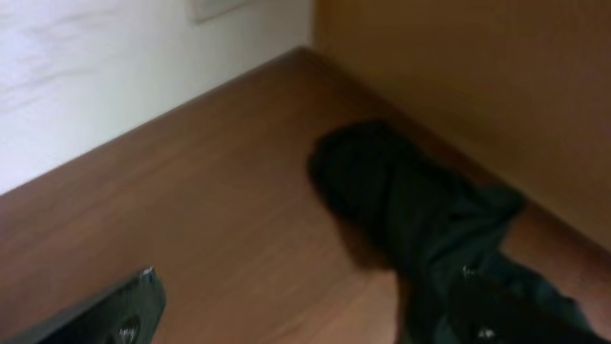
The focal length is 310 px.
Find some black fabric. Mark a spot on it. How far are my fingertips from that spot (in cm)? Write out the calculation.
Where the fingertips would meet: pixel (302, 285), depth ≈ 9.5 cm
Black fabric: pixel (433, 219), depth ≈ 36.3 cm
Forward = object depth − fingertip depth = 36.3 − 9.5 = 26.8 cm
Right of the fingertips ≈ 15.4 cm
Down from the fingertips ≈ 2.2 cm
Total distance = √(forward² + right² + down²) = √(26.8² + 15.4² + 2.2²) = 31.0 cm
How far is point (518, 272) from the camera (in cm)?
36.6
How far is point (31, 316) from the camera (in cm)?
35.7
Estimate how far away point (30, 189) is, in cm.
45.7
